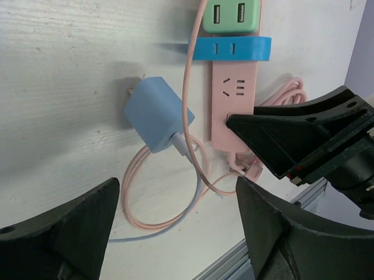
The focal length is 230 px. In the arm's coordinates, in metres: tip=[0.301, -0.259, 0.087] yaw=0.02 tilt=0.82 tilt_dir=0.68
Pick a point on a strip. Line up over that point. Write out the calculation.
Strip: pixel (234, 87)
Going straight down, the gripper lands at: (124, 144)
Offset right in the picture ≈ 0.108 m
Offset up in the picture ≈ 0.044 m
Picture right, in the arm's axes = (cos(yaw), sin(yaw)) = (cos(0.02), sin(0.02)) = (1.000, 0.020)
Picture up, in the arm's axes = (-sin(yaw), cos(yaw)) = (-0.020, 1.000)
Move = offset right × picture right + offset up × picture up = 0.108 × (1.000, 0.020) + 0.044 × (-0.020, 1.000) = (0.107, 0.046) m
New position = tip + move = (0.301, -0.259) + (0.107, 0.046) = (0.408, -0.213) m
Length of the move = √(0.107² + 0.046²) = 0.116 m
Lined up already (within 0.02 m)? 0.116 ≥ 0.02, so no
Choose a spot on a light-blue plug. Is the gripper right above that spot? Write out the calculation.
Light-blue plug: pixel (153, 113)
Going straight down, the gripper lands at: (124, 144)
Offset right in the picture ≈ 0.002 m
Offset up in the picture ≈ 0.038 m
Picture right, in the arm's axes = (cos(yaw), sin(yaw)) = (cos(0.02), sin(0.02)) = (1.000, 0.020)
Picture up, in the arm's axes = (-sin(yaw), cos(yaw)) = (-0.020, 1.000)
Move = offset right × picture right + offset up × picture up = 0.002 × (1.000, 0.020) + 0.038 × (-0.020, 1.000) = (0.001, 0.038) m
New position = tip + move = (0.301, -0.259) + (0.001, 0.038) = (0.302, -0.221) m
Length of the move = √(0.001² + 0.038²) = 0.038 m
Lined up (within 0.02 m)? 0.038 ≥ 0.02, so no
